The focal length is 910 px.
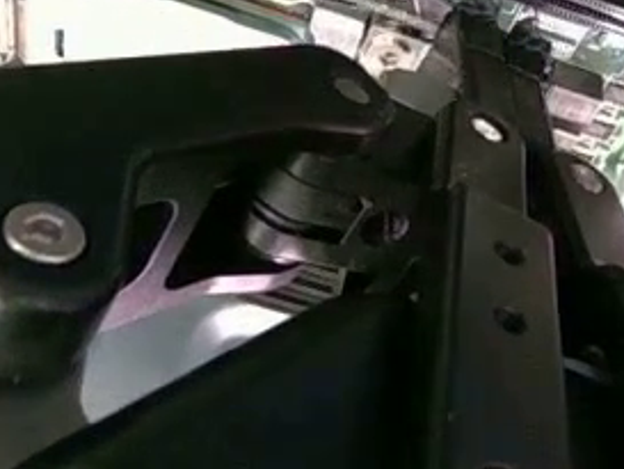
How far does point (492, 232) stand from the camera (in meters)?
0.092

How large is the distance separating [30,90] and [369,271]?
4.3 centimetres

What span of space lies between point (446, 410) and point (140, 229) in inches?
1.64

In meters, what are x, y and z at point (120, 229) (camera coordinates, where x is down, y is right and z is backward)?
(-0.001, -0.016, -0.079)

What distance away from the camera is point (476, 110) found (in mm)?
118

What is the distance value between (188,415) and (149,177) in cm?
2.8

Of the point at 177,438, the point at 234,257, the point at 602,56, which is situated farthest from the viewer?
the point at 602,56

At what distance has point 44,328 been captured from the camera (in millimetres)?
72

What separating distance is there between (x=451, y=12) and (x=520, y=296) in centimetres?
8.0

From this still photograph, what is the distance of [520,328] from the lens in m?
0.082

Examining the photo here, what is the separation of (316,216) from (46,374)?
0.041 m

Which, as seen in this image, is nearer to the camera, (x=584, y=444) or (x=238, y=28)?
(x=584, y=444)

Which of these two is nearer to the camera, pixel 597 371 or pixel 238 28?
pixel 597 371

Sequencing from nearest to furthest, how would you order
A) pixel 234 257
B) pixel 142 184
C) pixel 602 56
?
pixel 142 184, pixel 234 257, pixel 602 56

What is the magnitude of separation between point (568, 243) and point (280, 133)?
0.037 meters

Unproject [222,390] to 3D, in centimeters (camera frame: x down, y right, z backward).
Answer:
(1.2, -0.7, -7.4)

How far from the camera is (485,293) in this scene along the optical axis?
83 millimetres

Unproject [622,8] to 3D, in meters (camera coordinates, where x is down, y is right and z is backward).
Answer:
(-0.036, 0.050, -0.140)

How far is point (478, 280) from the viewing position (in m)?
0.085

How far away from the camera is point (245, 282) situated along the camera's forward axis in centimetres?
10.9

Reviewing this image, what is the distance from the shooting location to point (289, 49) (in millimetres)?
112

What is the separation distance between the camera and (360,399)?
0.078 meters

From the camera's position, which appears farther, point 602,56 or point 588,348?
point 602,56
